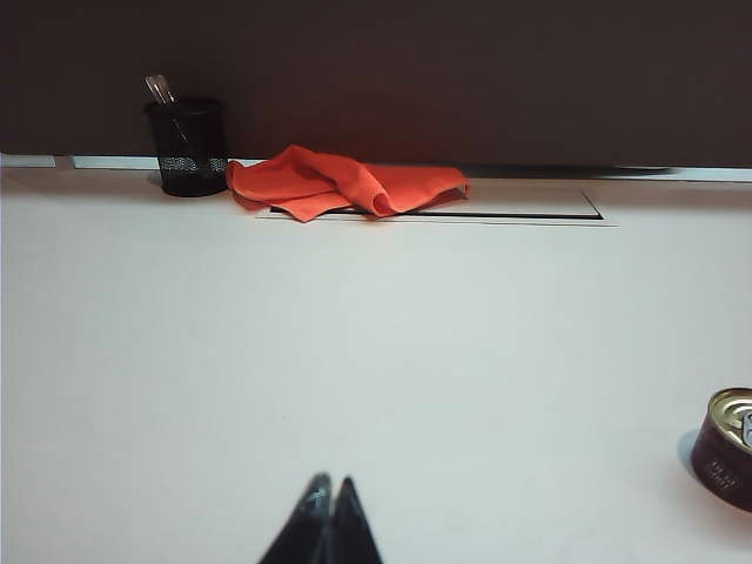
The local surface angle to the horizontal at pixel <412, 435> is 0 deg.
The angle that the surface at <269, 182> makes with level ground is 6 deg.
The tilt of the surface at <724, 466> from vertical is 0 deg.
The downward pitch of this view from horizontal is 30 deg.
